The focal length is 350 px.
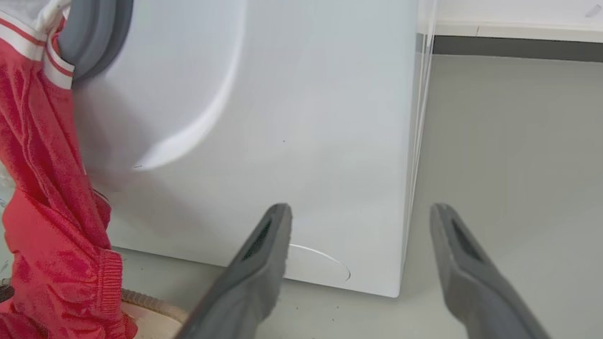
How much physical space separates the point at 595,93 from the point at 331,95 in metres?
0.701

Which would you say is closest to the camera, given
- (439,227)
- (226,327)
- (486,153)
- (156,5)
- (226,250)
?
(226,327)

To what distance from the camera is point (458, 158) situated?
584 mm

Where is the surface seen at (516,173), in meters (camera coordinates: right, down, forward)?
(0.354, 0.004, 0.539)

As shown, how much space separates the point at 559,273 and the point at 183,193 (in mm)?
479

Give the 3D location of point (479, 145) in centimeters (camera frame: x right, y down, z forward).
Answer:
(31.5, -4.4, 59.1)

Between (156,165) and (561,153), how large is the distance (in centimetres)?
61.0

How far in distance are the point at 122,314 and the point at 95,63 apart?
216mm

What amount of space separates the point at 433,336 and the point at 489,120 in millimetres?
416

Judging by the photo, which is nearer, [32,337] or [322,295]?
[32,337]

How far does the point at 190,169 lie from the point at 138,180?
0.242 ft

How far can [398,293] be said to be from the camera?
16.32 inches

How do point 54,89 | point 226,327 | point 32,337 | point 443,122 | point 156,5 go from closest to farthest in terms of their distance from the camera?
1. point 226,327
2. point 156,5
3. point 54,89
4. point 32,337
5. point 443,122

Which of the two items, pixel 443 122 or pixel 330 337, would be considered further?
pixel 443 122

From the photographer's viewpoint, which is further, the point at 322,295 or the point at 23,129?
the point at 322,295

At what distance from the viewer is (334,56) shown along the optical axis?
0.589 feet

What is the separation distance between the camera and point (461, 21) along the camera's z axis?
0.722m

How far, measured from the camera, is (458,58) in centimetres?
76.2

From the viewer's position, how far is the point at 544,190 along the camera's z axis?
1.668ft

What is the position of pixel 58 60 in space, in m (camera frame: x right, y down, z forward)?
(-0.165, -0.074, 0.266)

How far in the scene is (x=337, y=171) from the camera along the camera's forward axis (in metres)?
0.251

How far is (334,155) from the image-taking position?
23.9 cm

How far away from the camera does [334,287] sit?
440mm
